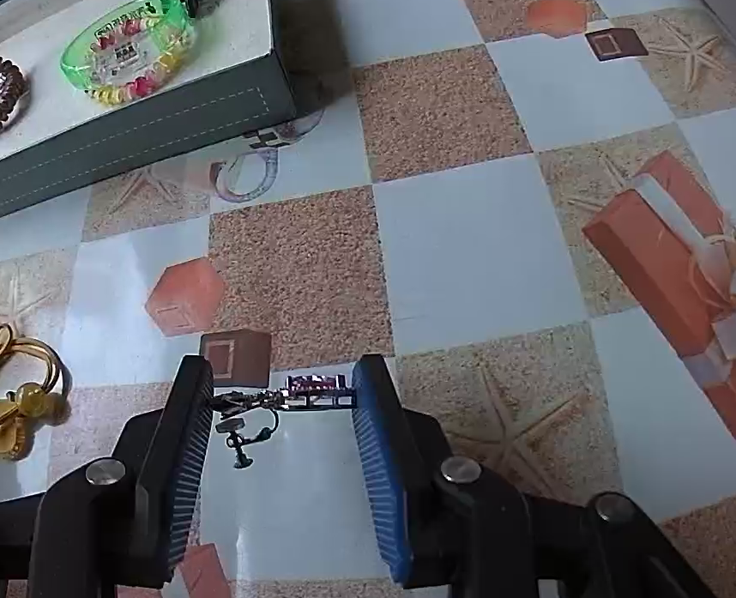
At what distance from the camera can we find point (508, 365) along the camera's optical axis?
0.506 feet

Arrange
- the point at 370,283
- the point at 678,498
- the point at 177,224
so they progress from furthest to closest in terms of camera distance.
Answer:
the point at 177,224 > the point at 370,283 > the point at 678,498

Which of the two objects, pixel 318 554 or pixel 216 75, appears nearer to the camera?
pixel 318 554

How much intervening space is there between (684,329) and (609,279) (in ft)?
0.100

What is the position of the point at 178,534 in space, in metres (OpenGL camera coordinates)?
(-0.027, -0.036, -0.071)

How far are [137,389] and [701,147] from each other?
226mm

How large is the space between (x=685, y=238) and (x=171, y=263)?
0.187 meters

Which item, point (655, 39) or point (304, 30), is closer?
point (655, 39)

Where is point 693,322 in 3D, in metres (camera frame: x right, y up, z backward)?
(0.105, -0.010, -0.146)

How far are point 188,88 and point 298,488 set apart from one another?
0.148 m

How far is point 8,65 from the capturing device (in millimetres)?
253

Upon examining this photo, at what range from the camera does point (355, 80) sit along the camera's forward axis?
214 mm

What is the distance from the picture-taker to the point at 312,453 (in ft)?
0.501

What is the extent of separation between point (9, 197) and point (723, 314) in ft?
0.981

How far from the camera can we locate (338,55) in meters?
0.223

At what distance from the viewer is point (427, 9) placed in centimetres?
22.7

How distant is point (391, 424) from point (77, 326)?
14.9 centimetres

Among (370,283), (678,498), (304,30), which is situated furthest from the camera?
(304,30)

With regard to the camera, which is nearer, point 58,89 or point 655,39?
point 655,39

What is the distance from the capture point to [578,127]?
0.599 ft

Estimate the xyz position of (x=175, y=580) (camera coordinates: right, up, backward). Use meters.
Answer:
(-0.055, -0.089, -0.140)

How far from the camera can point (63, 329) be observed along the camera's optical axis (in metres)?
0.184

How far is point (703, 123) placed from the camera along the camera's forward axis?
0.170 meters
